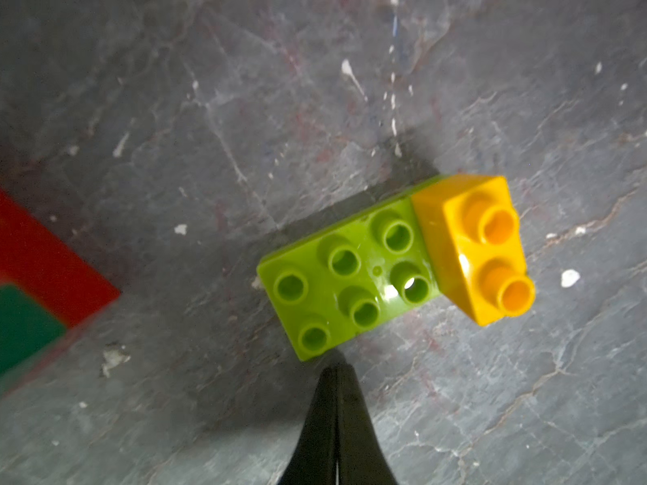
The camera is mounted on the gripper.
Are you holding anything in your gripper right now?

No, nothing is held

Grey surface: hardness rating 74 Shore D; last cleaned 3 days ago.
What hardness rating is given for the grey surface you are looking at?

The grey surface has a hardness rating of 74 Shore D.

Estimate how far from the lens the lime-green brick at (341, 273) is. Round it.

The lime-green brick at (341, 273) has a depth from the camera of 3 in.

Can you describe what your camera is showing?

A lime-green toy brick and a yellow-orange one sit together on a worn, paint-flecked grey surface, with a red and green object at the left edge and a dark gripper tip at the bottom.

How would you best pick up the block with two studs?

Grip it firmly by its sides

